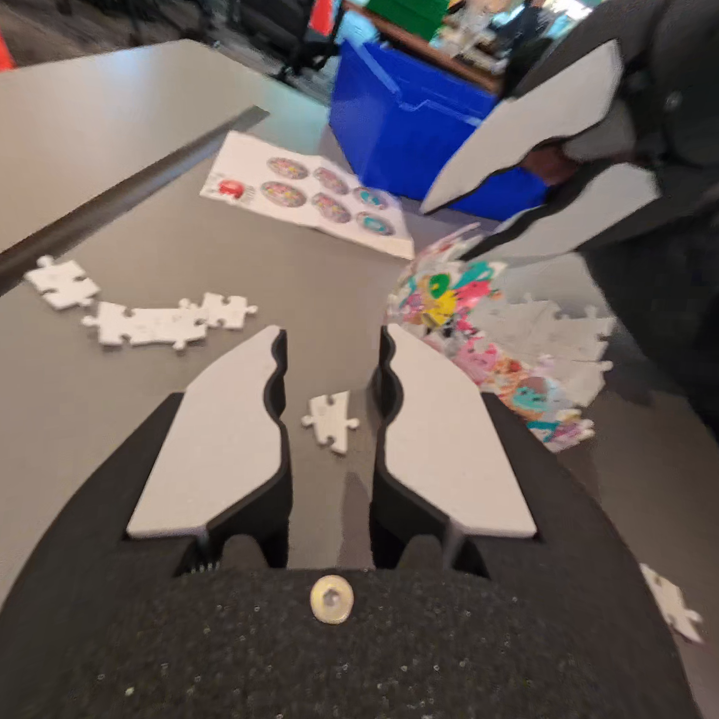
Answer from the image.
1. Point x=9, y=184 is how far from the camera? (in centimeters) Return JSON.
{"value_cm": 21.5}
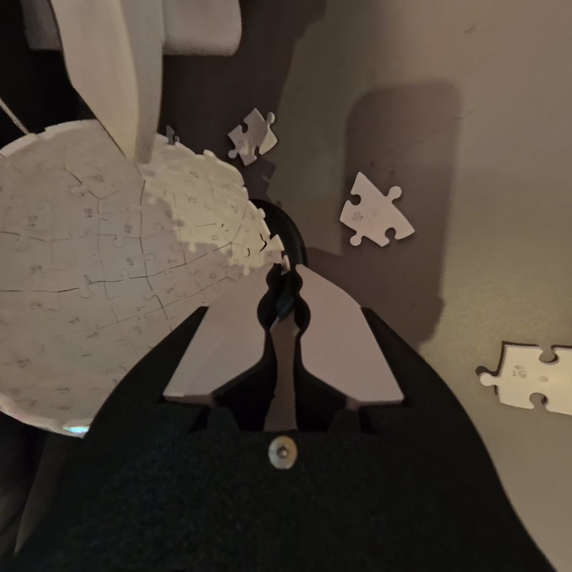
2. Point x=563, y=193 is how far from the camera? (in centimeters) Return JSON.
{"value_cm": 9.0}
